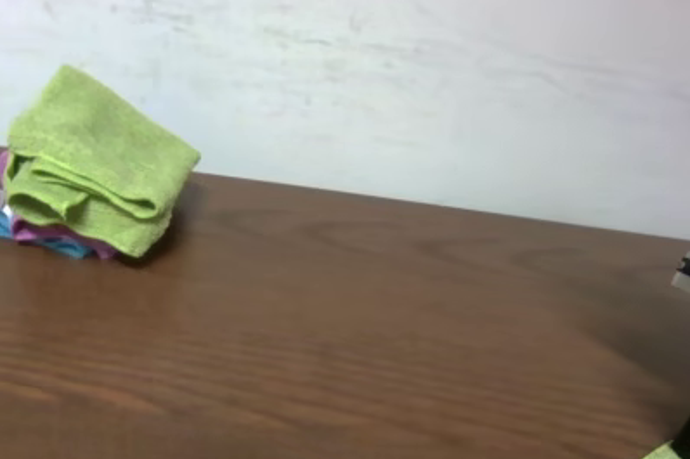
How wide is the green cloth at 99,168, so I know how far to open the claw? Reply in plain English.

It's about 0.129m across.

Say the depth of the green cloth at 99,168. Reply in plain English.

0.406m, roughly.

